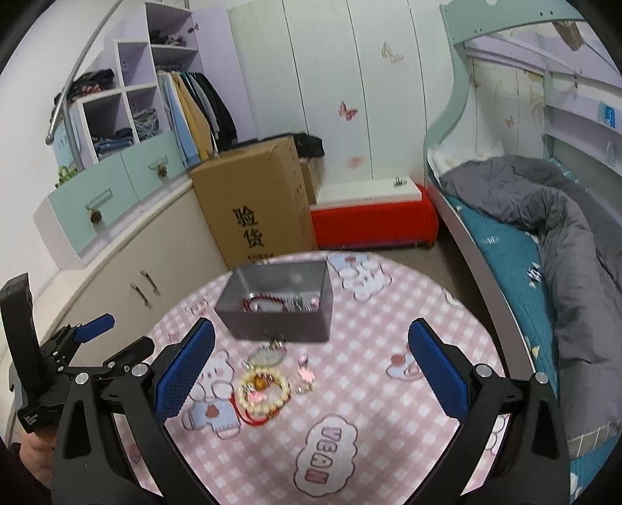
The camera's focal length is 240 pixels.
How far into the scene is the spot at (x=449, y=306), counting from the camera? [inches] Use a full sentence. Relative to the camera, the spot at (x=449, y=306) sits at a depth of 11.6 inches.
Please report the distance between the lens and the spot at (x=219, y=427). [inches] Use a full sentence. The image puts the spot at (x=219, y=427) at a depth of 8.6 inches.
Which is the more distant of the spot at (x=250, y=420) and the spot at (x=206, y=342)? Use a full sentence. From the camera's viewpoint, the farther of the spot at (x=250, y=420) and the spot at (x=206, y=342) is the spot at (x=250, y=420).
